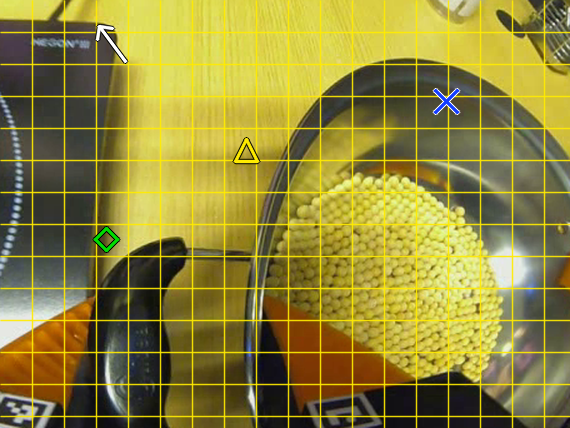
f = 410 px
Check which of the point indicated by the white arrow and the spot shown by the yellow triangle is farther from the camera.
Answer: Looks like the spot shown by the yellow triangle.
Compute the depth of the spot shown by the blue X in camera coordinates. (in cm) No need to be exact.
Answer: Somewhere near 20 centimeters.
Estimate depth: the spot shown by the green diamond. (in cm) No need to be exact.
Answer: Its depth is about 19 centimeters.
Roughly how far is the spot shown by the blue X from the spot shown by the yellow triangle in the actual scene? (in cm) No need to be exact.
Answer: Roughly 12 centimeters.
